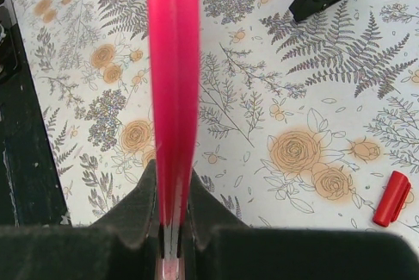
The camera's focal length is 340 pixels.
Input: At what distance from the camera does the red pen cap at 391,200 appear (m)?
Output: 0.249 m.
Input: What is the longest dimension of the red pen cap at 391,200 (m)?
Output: 0.043 m.
